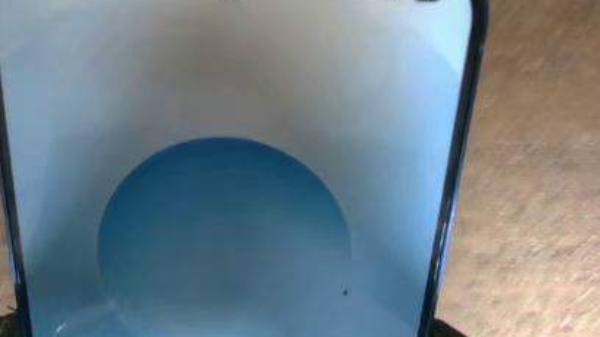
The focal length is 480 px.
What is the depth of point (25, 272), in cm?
8.2
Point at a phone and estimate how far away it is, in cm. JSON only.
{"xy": [233, 84], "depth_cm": 7.1}
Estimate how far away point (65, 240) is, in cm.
8.0
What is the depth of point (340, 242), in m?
0.08
